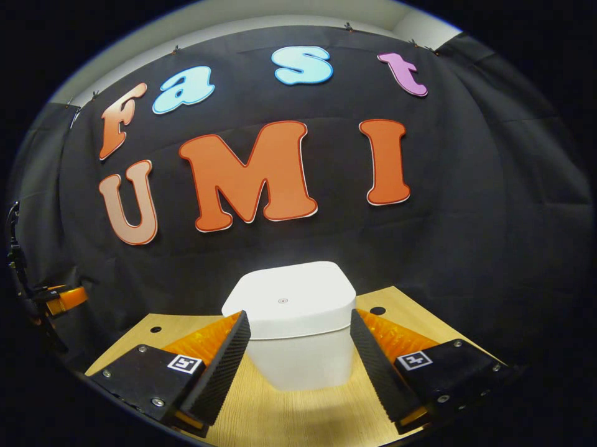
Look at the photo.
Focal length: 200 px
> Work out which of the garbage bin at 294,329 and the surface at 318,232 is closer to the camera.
garbage bin at 294,329
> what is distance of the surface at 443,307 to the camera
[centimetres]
56.8
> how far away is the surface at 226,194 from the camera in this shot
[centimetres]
49.6
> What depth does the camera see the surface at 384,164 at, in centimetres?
51.4
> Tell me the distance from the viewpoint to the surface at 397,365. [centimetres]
6.0
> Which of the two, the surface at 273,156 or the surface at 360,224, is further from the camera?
surface at 360,224
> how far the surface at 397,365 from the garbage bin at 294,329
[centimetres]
16.9
